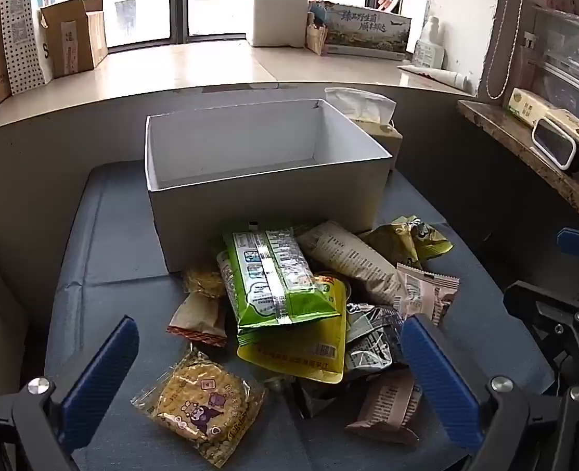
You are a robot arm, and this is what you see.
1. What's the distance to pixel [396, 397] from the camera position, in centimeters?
24.5 cm
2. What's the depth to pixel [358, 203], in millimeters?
409 mm
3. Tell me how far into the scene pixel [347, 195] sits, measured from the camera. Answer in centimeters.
39.1 cm
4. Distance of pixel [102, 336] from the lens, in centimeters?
8.4 cm
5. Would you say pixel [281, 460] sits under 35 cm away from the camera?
yep
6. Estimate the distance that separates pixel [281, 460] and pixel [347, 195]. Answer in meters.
0.303 m
